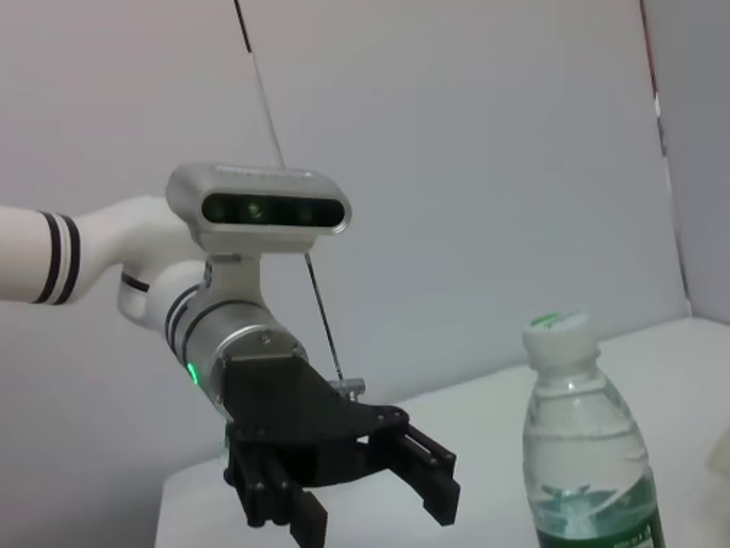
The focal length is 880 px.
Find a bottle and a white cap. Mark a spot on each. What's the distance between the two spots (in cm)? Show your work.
Bottle: at (589, 486), depth ≈ 39.3 cm
White cap: at (558, 337), depth ≈ 38.5 cm
Difference in the image plane ≈ 6.8 cm
Depth difference = 39.3 - 38.5 = 0.8 cm
Straight-line distance = √(difference in the image plane² + depth difference²) = √(6.8² + 0.8²) = 6.8 cm
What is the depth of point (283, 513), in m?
0.408
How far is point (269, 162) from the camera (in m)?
0.856
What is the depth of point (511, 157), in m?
0.926
